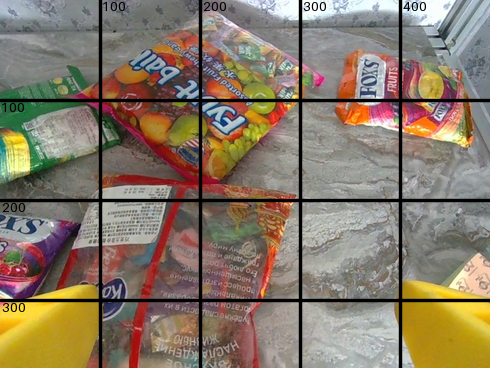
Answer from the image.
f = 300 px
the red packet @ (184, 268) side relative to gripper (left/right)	left
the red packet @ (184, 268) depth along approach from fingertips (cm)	12.5
